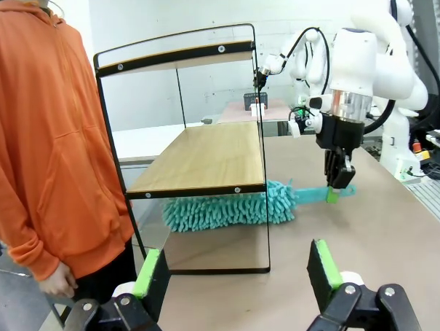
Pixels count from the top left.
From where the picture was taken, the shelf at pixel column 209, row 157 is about 0.464 metres away.
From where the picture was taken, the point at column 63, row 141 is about 0.493 metres away.
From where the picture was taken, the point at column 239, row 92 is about 3.547 metres away.
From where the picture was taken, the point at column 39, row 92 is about 0.433 metres away.
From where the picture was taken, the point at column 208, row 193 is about 0.353 metres away.
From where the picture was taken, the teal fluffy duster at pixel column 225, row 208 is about 0.546 metres away.
